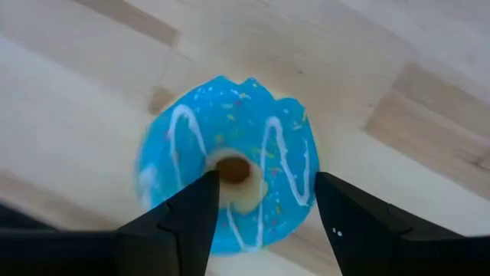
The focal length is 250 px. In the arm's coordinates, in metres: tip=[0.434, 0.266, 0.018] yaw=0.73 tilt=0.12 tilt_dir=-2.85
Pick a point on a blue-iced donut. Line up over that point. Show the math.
Blue-iced donut: pixel (228, 115)
Where the gripper would land: (269, 180)
Offset right in the picture ≈ -0.018 m
Offset up in the picture ≈ 0.029 m
Picture right, in the arm's axes = (cos(yaw), sin(yaw)) = (cos(0.73), sin(0.73)) = (0.745, 0.667)
Picture up, in the arm's axes = (-sin(yaw), cos(yaw)) = (-0.667, 0.745)
Move = offset right * picture right + offset up * picture up = -0.018 * (0.745, 0.667) + 0.029 * (-0.667, 0.745) = (-0.033, 0.010) m
Goal = tip + move = (0.434, 0.266) + (-0.033, 0.010) = (0.401, 0.276) m
Length of the move = sqrt((-0.033)^2 + 0.010^2) = 0.034 m
Lined up to begin with (within 0.02 m)? 0.034 >= 0.02, so no
